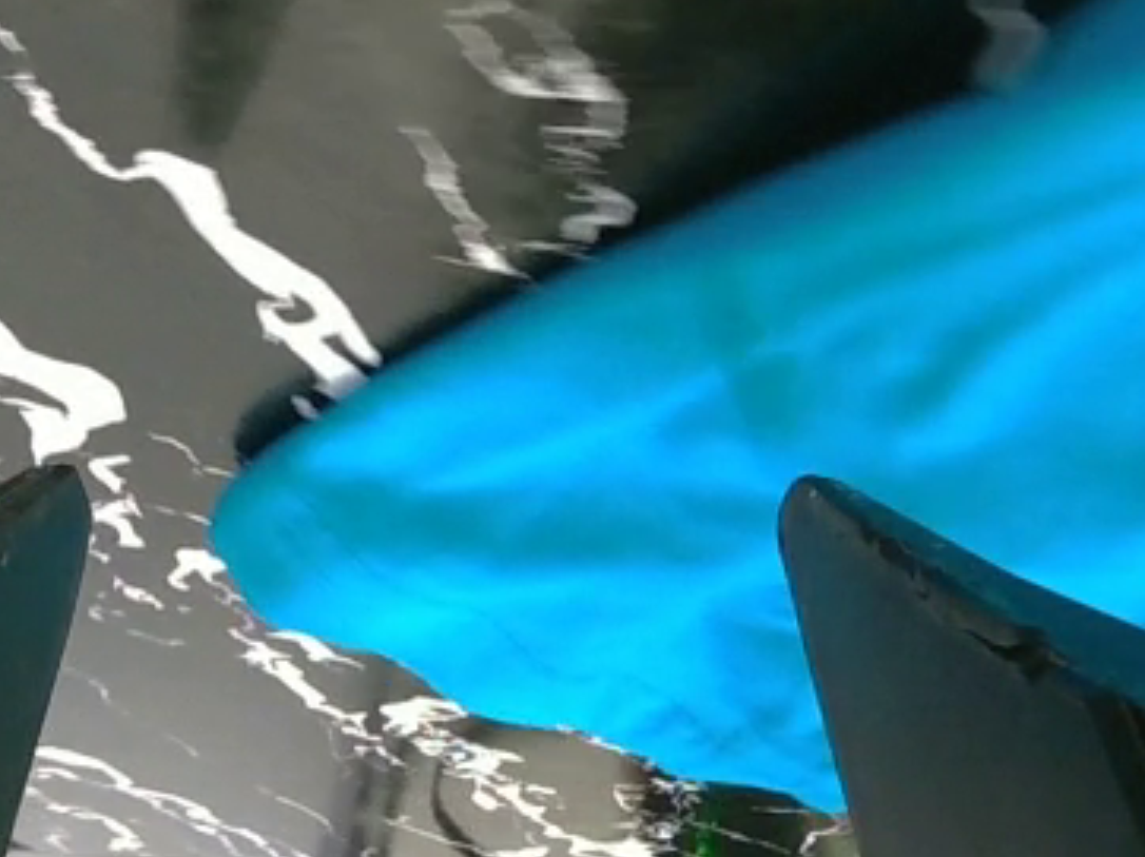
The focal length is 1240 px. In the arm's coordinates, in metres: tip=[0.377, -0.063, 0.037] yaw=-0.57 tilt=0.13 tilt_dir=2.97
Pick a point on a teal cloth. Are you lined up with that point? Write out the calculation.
Teal cloth: at (1114, 317)
Where the gripper would land: (451, 369)
Offset right in the picture: about 0.072 m
Offset up in the picture: about 0.029 m
Picture right, in the arm's axes = (cos(yaw), sin(yaw)) = (cos(-0.57), sin(-0.57)) = (0.842, -0.540)
Picture up, in the arm's axes = (-sin(yaw), cos(yaw)) = (0.540, 0.842)
Move = offset right * picture right + offset up * picture up = 0.072 * (0.842, -0.540) + 0.029 * (0.540, 0.842) = (0.076, -0.014) m
Goal = tip + move = (0.377, -0.063) + (0.076, -0.014) = (0.453, -0.077) m
Length of the move = sqrt(0.076^2 + (-0.014)^2) = 0.077 m
Lined up (within 0.02 m)? 0.077 >= 0.02, so no
